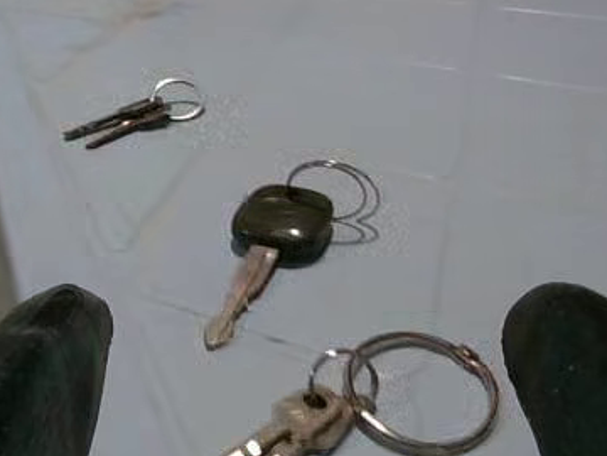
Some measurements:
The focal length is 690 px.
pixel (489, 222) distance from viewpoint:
10 inches
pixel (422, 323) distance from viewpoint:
8 inches
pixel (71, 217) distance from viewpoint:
10 inches
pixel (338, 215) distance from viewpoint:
10 inches
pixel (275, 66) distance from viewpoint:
15 inches
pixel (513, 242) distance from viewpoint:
10 inches
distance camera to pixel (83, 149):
12 inches
